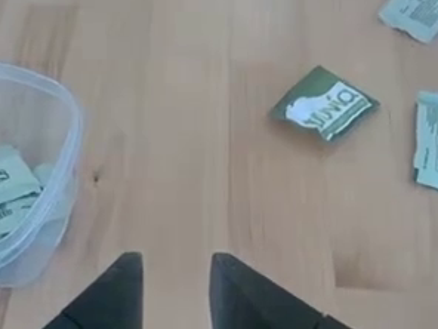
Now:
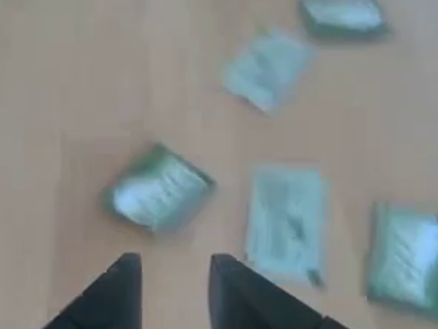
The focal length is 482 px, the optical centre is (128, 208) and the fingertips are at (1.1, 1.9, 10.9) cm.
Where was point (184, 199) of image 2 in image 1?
[351, 116]
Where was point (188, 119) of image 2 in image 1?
[347, 48]
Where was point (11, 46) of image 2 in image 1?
out of view
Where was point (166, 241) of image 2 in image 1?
[335, 152]
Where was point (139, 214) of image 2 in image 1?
[311, 126]
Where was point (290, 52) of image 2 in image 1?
out of view
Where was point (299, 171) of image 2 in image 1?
out of view
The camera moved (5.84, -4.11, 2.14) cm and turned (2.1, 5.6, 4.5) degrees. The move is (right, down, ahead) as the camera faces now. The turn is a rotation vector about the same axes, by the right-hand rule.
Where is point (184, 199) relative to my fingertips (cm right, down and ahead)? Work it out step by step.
Match in image 1: (351, 116)
Lens distortion: small
Without the rotation = (351, 116) rotated by (-2.1, -5.6, -4.5) degrees = (288, 123)
Parallax in x = 288 − 184 = 104 px
Pixels from centre = 288 − 128 = 160 px
Depth = (focal length × move right − pixels from centre × move ahead) / parallax = (482 × 5.84 − 160 × 2.14) / 104 = (2814.88 − 342.4) / 104 = 2472.48 / 104 = 23.8 cm
Right of the camera = (x − centre x) × depth / focal length = (184 − 128) × 23.8 / 482 = 2.8 cm
Down from the camera = (y − centre y) × depth / focal length = (199 − 208) × 23.8 / 482 = -0.4 cm
From the fingertips = (right, down, depth) − fingertips = (2.8, -0.4, 23.8) − (1.1, 1.9, 10.9) = (1.7, -2.3, 12.9) cm
If I closed now, would that point be between the fingertips? no
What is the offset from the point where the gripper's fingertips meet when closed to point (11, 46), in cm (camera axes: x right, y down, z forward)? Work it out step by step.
Match in image 1: out of view, so can't triangulate
Depth by eye ≈ 29.3 cm
Right of the camera = (x − centre x) × depth / focal length = (11 − 128) × 29.3 / 482 = -7.1 cm
Down from the camera = (y − centre y) × depth / focal length = (46 − 208) × 29.3 / 482 = -9.8 cm
From the fingertips = (right, down, depth) − fingertips = (-7.1, -9.8, 29.3) − (1.1, 1.9, 10.9) = (-8.2, -11.7, 18.4) cm
If I closed now, would that point be between the fingertips? no
